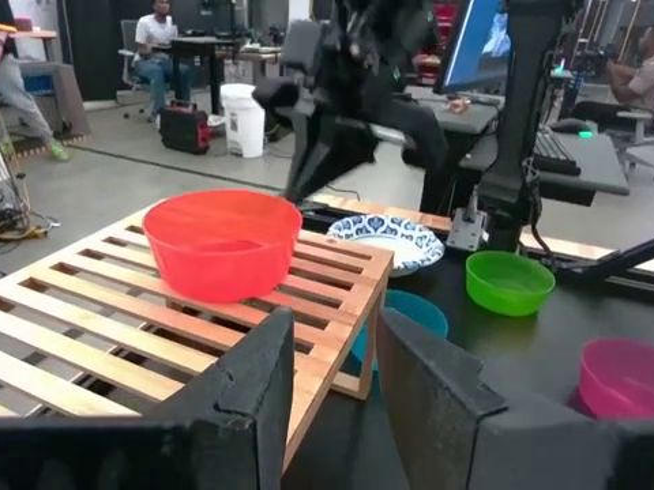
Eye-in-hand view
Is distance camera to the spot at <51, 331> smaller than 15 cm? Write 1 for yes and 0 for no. 0
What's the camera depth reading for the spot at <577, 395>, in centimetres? 49 cm
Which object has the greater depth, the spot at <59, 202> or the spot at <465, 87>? the spot at <59, 202>
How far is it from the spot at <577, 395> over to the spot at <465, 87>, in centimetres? 77 cm
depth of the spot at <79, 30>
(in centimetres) 453 cm
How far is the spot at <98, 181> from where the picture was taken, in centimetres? 333 cm
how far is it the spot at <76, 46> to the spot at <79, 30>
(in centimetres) 17 cm
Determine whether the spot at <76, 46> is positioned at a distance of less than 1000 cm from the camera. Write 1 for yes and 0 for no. 1
